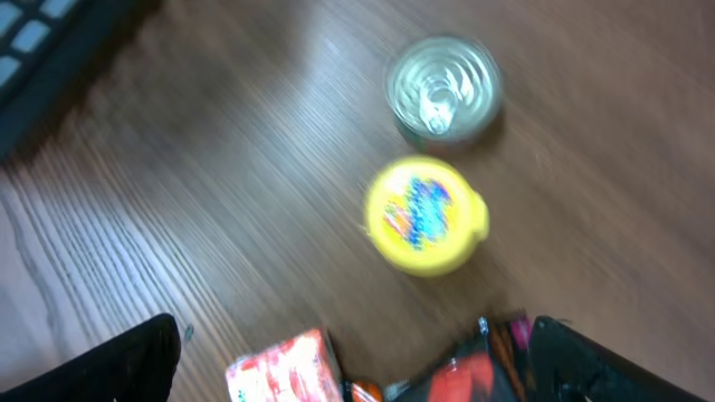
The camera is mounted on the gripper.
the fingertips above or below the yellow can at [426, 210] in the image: below
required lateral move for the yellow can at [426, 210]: right
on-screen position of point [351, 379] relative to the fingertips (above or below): below
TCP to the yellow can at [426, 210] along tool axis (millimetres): 83
